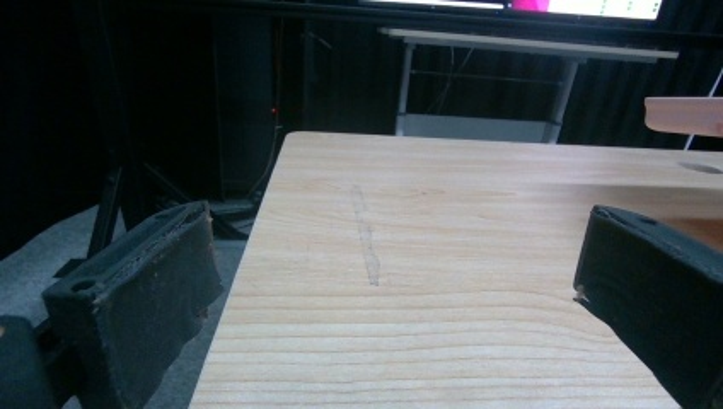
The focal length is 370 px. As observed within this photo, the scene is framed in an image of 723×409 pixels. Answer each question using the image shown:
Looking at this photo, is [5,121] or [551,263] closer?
[551,263]

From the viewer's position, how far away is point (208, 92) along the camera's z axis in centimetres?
114.8

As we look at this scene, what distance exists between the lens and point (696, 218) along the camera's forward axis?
350 millimetres

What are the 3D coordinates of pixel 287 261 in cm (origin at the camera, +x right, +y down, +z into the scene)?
(-5.0, 3.8, 24.9)

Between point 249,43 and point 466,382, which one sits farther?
point 249,43

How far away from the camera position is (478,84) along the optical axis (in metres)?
1.24

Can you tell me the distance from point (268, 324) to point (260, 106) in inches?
43.62

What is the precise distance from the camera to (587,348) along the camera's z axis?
197 mm

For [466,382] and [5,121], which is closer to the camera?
[466,382]

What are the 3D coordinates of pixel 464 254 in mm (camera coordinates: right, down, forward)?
(75, 36, 270)

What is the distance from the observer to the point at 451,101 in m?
1.25

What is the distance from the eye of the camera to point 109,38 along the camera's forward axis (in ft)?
2.25

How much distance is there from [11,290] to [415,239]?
112.3 cm

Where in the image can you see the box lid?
[682, 113]

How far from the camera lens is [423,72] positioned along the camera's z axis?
47.10 inches

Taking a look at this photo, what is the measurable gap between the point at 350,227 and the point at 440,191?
0.12 metres

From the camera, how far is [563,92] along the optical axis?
3.872 feet

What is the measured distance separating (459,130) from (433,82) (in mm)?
182
